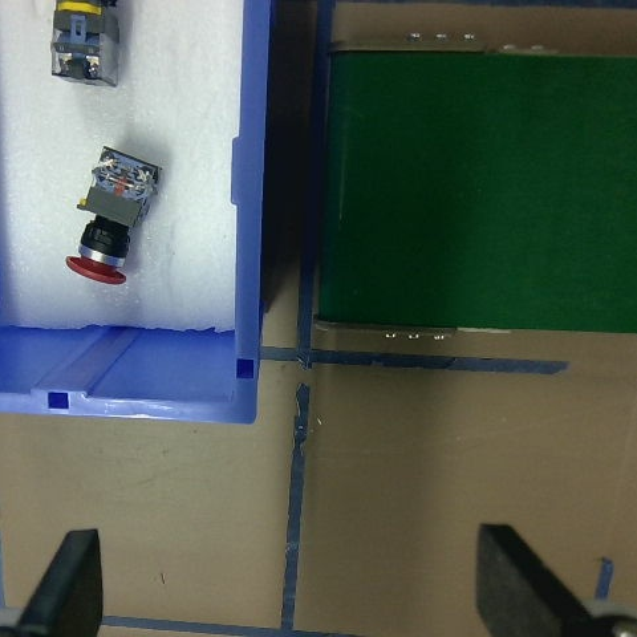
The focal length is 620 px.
(1) Ignoring left-right and up-down, how far ahead of the fingers along the gripper's axis is the yellow button located at (80,40) in cm? Say it as you would aloud.
Solution: Twenty centimetres.
(2) What advance is still needed to bring the fingertips level with the red button located at (110,219) in cm? Say it as you would aloud.
Solution: Twenty-two centimetres.
(3) How far laterally do the gripper fingers have to travel to be aligned with the red button located at (110,219) in cm? Say it as you would aloud.
Solution: Nine centimetres left.
(4) Please tell me if, in the camera image, the end effector must shift up or down to be aimed at the yellow button located at (80,40).
Solution: Up.
(5) To grab the yellow button located at (80,40), do I steer left or right?
Solution: Left.
